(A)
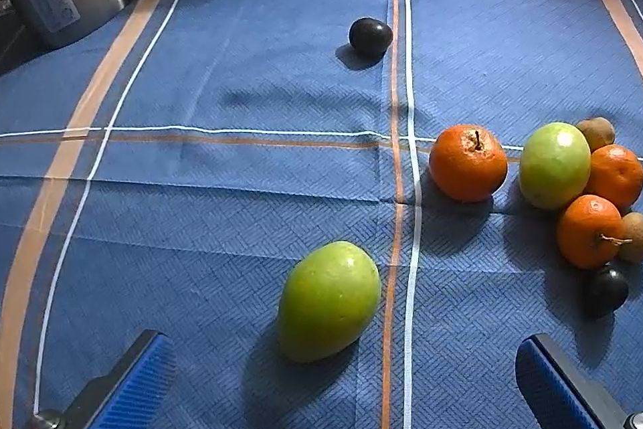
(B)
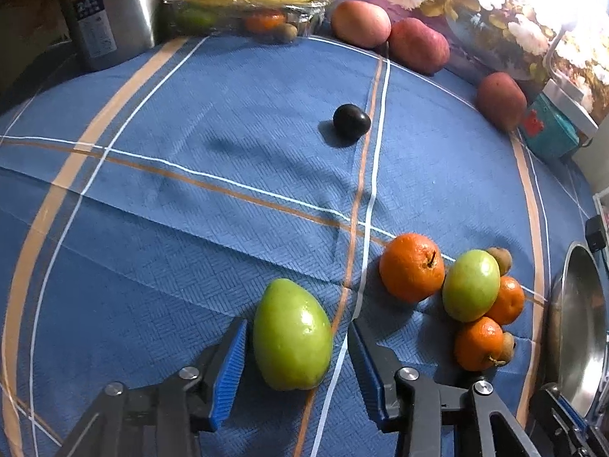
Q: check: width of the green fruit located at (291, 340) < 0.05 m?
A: Yes.
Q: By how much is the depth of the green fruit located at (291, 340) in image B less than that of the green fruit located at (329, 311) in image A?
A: 0.053 m.
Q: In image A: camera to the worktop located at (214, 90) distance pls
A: 0.254 m.
